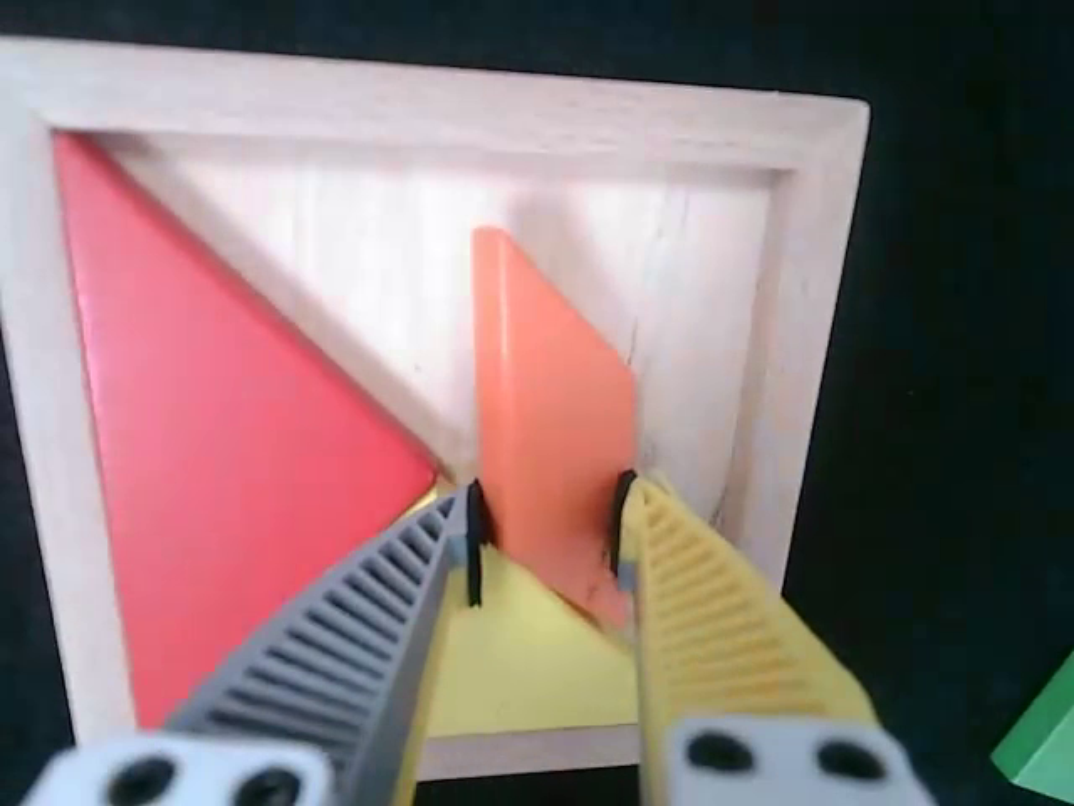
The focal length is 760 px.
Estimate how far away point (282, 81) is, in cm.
10.7
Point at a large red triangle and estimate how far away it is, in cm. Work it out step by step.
Position in the image: (203, 455)
Edges: (95, 431), (361, 392)
Apparent span = √((361 - 95)² + (431 - 392)²) = 269 px
Actual span ≈ 4.0 cm
Distance from the camera = focal length × actual span / apparent span = 760 × 4.0 / 269 = 11.3 cm
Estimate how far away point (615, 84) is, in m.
0.11
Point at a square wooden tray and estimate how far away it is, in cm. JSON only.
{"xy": [422, 101], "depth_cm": 11.0}
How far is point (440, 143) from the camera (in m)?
0.11
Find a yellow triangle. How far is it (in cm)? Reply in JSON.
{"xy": [522, 657], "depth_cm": 13.9}
